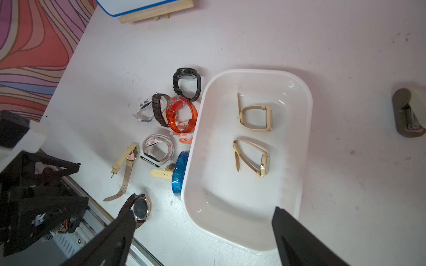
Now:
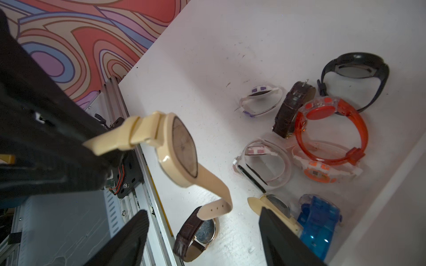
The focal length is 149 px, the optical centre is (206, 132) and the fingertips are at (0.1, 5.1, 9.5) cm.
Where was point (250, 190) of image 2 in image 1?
[151, 168]
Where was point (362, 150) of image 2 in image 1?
[194, 118]
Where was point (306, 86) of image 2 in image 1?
[158, 96]
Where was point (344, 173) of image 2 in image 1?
[192, 133]
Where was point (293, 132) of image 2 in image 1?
[168, 122]
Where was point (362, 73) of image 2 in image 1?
[190, 77]
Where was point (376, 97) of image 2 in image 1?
[199, 88]
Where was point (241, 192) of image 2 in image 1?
[147, 170]
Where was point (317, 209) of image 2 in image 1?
[179, 158]
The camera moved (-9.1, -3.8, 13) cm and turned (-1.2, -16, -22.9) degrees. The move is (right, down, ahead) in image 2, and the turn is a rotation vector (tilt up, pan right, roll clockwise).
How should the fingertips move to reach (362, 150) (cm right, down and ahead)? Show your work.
Same point in image 1: (194, 118)
Lens distortion: small
With the camera's turn undone = (194, 118) rotated by (1.2, 16, 22.9) degrees = (242, 119)
Parallax in x = 242 - 362 = -120 px
Pixels from centre = 242 - 206 = 36 px
Depth = (focal length * move right - pixels from centre * move ahead) / parallax = (149 * (-9.1) - 36 * 13) / (-120) = (-1355.9 - 468) / (-120) = -1823.9 / (-120) = 15.2 cm
Right of the camera ~ 16.0 cm
Down from the camera ~ 1.7 cm
Offset = (right, down, depth) - fingertips = (16.0, 1.7, 15.2) - (0.1, 5.1, 9.5) = (15.9, -3.4, 5.7) cm
Between the fingers? no
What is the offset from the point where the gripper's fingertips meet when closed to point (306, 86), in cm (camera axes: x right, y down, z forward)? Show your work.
Same point in image 1: (158, 96)
Lens distortion: small
With the camera's turn undone = (158, 96) rotated by (1.2, 16, 22.9) degrees = (218, 87)
Parallax in x = 218 - 306 = -88 px
Pixels from centre = 218 - 206 = 12 px
Depth = (focal length * move right - pixels from centre * move ahead) / parallax = (149 * (-9.1) - 12 * 13) / (-88) = (-1355.9 - 156) / (-88) = -1511.9 / (-88) = 17.2 cm
Right of the camera ~ 11.5 cm
Down from the camera ~ -5.0 cm
Offset = (right, down, depth) - fingertips = (11.5, -5.0, 17.2) - (0.1, 5.1, 9.5) = (11.4, -10.1, 7.7) cm
Between the fingers? no
